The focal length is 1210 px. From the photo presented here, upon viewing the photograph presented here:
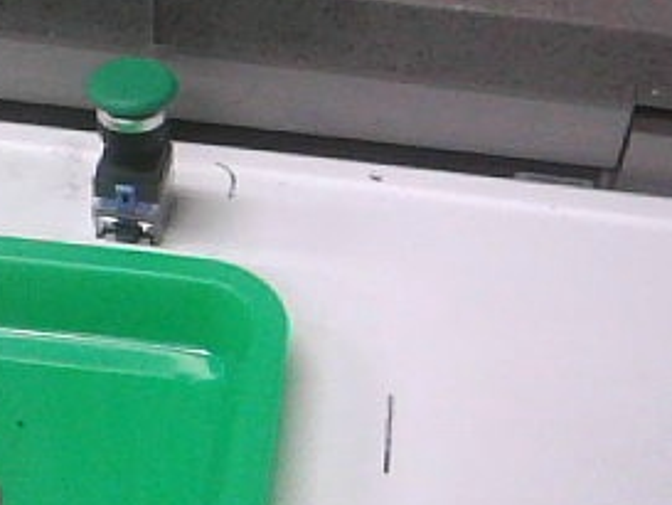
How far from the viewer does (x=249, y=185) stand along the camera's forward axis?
57.3 cm

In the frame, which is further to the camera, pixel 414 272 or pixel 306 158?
pixel 306 158

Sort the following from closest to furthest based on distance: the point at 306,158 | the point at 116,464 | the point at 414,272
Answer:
the point at 116,464, the point at 414,272, the point at 306,158

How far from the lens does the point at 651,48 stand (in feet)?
1.74

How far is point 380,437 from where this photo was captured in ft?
1.53

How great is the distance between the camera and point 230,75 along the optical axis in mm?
574

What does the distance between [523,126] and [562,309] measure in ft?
0.33

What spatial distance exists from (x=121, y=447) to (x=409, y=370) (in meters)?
0.12

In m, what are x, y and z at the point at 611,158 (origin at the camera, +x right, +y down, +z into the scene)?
(0.134, -0.046, 0.590)

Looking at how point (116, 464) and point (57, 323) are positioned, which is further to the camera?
point (57, 323)

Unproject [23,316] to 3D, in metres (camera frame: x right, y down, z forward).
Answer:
(-0.125, 0.025, 0.483)

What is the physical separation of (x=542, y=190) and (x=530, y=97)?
0.05 meters

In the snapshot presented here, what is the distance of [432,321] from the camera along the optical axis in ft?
1.69

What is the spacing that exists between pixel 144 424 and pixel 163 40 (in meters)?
0.19

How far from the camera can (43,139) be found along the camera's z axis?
0.59 meters

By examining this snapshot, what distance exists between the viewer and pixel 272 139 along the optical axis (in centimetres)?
60.0

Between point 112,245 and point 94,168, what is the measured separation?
0.187 feet

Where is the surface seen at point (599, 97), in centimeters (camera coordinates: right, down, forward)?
(12.0, -7.1, 55.1)

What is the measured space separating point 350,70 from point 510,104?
0.08 metres

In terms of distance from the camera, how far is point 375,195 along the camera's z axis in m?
0.57

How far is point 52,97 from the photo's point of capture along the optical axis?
23.20 inches

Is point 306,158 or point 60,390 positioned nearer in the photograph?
point 60,390

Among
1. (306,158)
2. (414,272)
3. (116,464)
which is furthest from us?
(306,158)
